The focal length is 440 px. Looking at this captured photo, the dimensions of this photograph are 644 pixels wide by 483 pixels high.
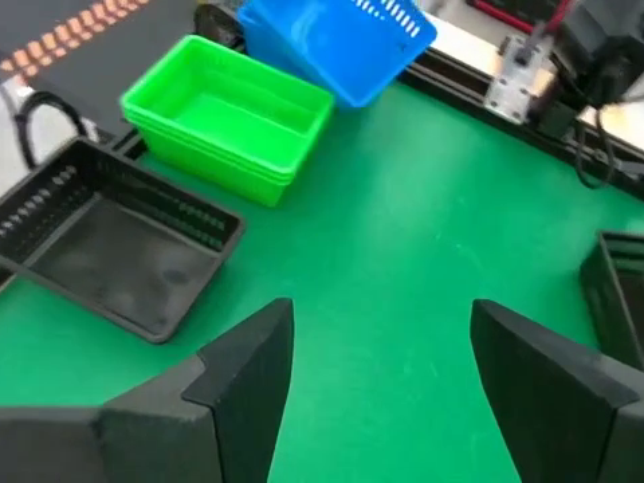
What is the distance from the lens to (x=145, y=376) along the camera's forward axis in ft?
1.056

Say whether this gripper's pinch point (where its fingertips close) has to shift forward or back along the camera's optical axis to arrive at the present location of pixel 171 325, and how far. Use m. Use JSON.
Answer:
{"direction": "forward", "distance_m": 0.176}

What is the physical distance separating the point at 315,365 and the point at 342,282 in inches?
3.11

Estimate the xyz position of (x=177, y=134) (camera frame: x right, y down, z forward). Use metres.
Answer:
(-0.118, -0.087, 0.362)

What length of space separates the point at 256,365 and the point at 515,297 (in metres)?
0.390

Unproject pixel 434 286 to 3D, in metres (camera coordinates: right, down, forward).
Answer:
(0.105, 0.042, 0.401)

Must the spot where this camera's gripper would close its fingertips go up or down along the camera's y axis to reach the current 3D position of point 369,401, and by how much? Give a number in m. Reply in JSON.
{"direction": "down", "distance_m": 0.106}

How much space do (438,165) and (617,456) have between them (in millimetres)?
453

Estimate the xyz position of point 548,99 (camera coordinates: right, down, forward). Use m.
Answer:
(0.268, -0.168, 0.500)

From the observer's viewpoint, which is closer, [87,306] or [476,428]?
[87,306]

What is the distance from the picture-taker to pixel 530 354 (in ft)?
0.250

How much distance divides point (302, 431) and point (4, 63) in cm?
183.8

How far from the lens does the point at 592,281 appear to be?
409 millimetres

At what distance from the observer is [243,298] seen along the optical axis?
366 mm

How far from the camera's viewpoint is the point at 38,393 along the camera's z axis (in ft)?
0.998

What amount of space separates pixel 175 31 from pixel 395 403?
1882 mm

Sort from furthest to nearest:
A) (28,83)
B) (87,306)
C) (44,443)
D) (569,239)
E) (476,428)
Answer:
1. (28,83)
2. (569,239)
3. (476,428)
4. (87,306)
5. (44,443)

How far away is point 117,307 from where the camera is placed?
338 millimetres

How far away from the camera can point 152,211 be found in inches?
14.55

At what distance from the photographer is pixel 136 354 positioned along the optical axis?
1.078ft

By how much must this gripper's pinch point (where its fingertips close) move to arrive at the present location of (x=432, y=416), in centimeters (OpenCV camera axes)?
(7.3, 11.9, 23.1)

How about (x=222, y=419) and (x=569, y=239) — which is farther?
(x=569, y=239)

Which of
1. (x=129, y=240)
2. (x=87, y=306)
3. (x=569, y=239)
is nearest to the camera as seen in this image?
(x=87, y=306)

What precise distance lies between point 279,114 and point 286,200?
0.289ft

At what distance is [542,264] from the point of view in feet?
1.430

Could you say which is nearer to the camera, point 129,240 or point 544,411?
point 544,411

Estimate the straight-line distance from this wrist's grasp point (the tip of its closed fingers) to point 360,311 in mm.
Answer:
271
